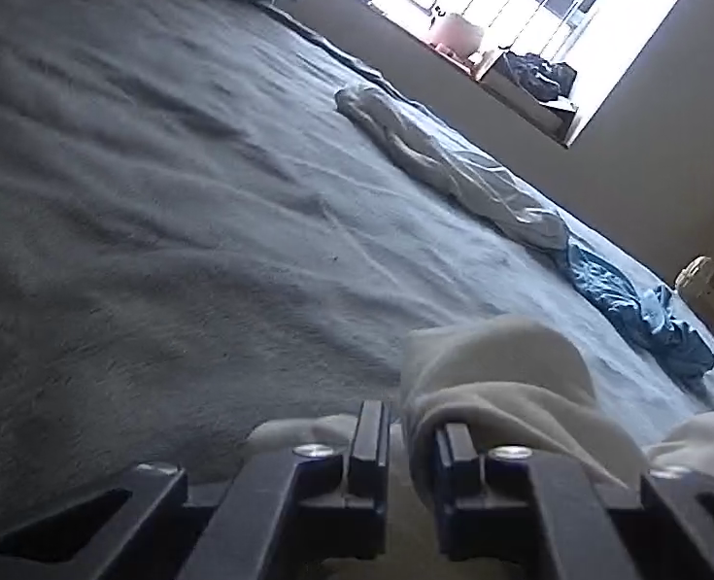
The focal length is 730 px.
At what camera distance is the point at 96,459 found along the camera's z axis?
206 millimetres

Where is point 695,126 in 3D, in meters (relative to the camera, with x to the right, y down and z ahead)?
(1.203, -0.576, 2.343)

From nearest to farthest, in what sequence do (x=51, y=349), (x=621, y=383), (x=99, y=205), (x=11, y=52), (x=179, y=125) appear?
(x=51, y=349) < (x=99, y=205) < (x=11, y=52) < (x=179, y=125) < (x=621, y=383)

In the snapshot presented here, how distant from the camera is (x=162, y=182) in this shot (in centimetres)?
41.8

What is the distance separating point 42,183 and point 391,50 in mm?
2125

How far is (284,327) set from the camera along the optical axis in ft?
1.159

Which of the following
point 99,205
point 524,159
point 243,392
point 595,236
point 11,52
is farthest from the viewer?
point 524,159

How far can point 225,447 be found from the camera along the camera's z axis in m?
0.249

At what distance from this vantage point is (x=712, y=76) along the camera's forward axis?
2284 mm

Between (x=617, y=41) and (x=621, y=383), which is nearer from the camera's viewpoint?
(x=621, y=383)

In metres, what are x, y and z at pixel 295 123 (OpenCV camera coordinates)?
(-0.067, -0.178, 0.766)

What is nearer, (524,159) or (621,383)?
(621,383)

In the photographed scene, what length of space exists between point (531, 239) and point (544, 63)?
1.988 m

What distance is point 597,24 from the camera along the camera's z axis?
2.745 meters

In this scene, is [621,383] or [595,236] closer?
[621,383]

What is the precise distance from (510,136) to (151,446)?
2316 millimetres

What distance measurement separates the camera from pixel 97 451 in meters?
0.209

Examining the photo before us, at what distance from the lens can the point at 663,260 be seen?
8.188ft

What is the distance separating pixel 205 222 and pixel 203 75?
36.2 cm

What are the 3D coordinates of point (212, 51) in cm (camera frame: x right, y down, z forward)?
(-17.2, -27.6, 80.5)

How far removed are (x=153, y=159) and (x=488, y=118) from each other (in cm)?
206.7

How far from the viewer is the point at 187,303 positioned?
1.026ft

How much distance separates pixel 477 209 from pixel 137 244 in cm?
64.1
